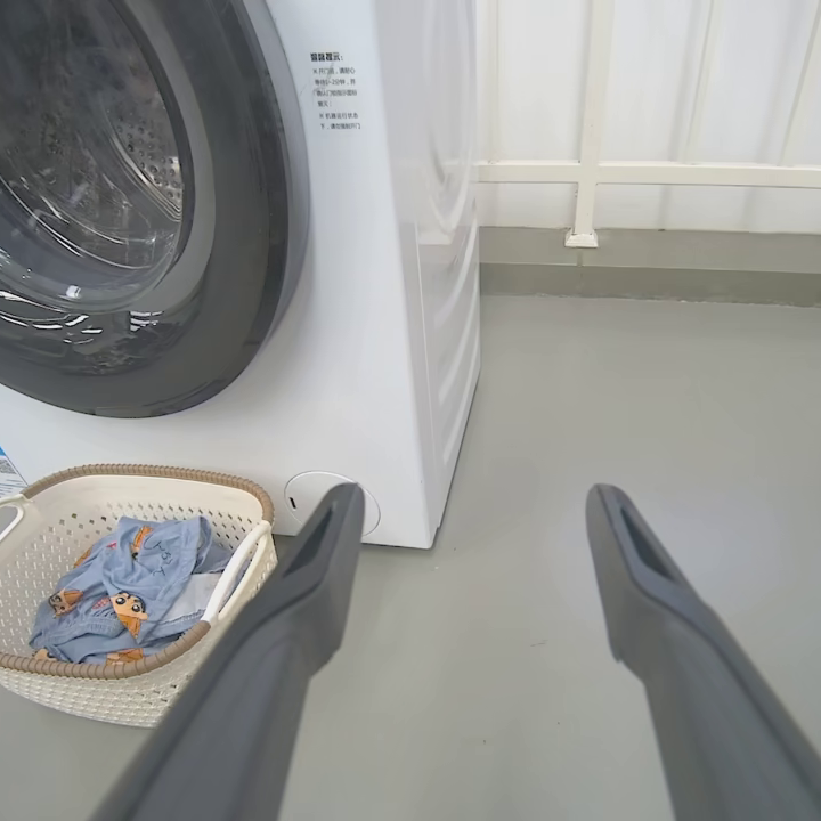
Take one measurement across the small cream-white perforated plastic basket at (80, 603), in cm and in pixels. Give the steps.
Actual size ~ 22.7 cm
Opposite edges: (27, 697), (158, 468)
Size in pixels = sqrt((158 - 27)**2 + (697 - 468)**2) = 264 px
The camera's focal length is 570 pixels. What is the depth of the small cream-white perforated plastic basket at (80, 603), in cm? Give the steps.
Depth = focal length * actual size / size in pixels = 570 * 22.7 / 264 = 49.0 cm
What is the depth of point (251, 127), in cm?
34.0
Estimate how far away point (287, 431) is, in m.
0.547
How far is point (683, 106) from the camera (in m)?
1.081
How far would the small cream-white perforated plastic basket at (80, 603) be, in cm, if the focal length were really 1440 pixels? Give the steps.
Depth = focal length * actual size / size in pixels = 1440 * 22.7 / 264 = 123.8 cm
